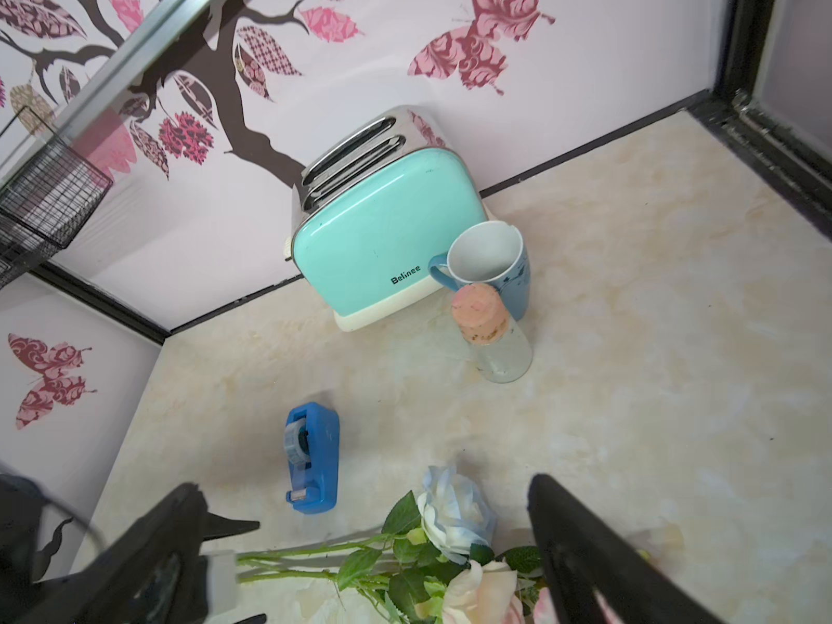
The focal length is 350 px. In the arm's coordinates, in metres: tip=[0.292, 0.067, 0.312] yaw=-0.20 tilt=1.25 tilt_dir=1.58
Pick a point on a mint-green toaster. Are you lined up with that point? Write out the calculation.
Mint-green toaster: at (381, 238)
Spot straight below the gripper: (561, 591)
Gap right in the image ≈ -0.079 m
Gap up in the image ≈ 0.326 m
Image right, in the arm's axes = (cos(yaw), sin(yaw)) = (cos(-0.20), sin(-0.20)) = (0.980, -0.199)
Image up, in the arm's axes = (-sin(yaw), cos(yaw)) = (0.199, 0.980)
Move = gap right * image right + gap up * image up = -0.079 * (0.980, -0.199) + 0.326 * (0.199, 0.980) = (-0.013, 0.335) m
Target = tip + move = (0.292, 0.067) + (-0.013, 0.335) = (0.279, 0.402) m
Distance to move = sqrt((-0.013)^2 + 0.335^2) = 0.335 m
Lined up (within 0.02 m)? 0.335 >= 0.02, so no
